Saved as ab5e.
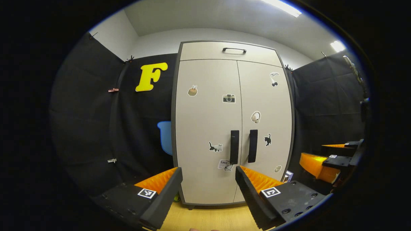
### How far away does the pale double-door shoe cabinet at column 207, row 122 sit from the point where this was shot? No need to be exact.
Somewhere near 40 cm.

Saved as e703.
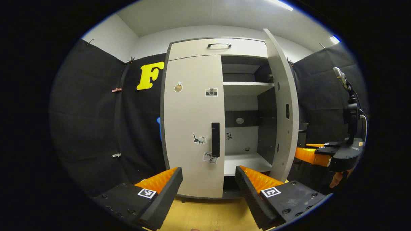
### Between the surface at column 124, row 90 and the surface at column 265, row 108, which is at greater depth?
The surface at column 124, row 90 is more distant.

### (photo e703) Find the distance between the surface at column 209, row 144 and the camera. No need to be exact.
I'd say 41 cm.

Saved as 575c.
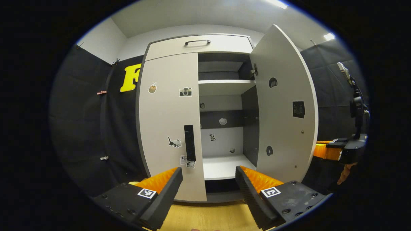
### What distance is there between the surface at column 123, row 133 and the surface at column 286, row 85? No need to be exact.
About 113 cm, straight-line.

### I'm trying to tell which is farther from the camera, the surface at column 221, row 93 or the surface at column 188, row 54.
Probably the surface at column 221, row 93.

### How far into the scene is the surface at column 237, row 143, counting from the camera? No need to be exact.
Its depth is about 67 cm.

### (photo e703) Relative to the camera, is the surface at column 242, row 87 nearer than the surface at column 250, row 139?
Yes

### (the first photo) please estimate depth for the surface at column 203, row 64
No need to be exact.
I'd estimate 42 cm.

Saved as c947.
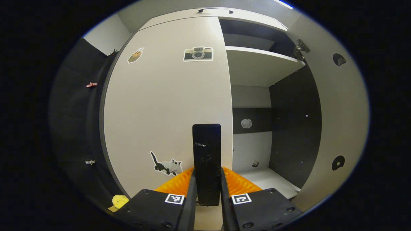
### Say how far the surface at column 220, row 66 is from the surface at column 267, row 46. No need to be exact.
It's about 38 cm.

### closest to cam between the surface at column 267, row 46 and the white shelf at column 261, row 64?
The white shelf at column 261, row 64 is closer.

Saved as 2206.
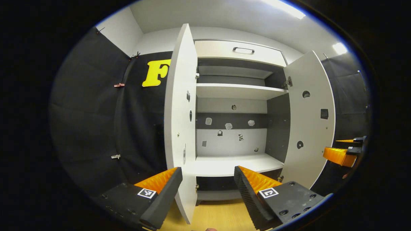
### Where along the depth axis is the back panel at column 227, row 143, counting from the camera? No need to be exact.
Around 68 cm.

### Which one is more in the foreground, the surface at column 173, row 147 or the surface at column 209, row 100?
Looks like the surface at column 173, row 147.

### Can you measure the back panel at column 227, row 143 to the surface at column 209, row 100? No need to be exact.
My estimate is 34 cm.

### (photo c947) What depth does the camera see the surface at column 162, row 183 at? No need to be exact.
That's 14 cm.

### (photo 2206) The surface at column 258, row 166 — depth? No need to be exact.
Estimated at 46 cm.

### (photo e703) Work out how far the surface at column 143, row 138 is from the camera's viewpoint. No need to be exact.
Depth: 85 cm.

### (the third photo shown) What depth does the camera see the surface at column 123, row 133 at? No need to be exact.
Roughly 75 cm from the viewpoint.

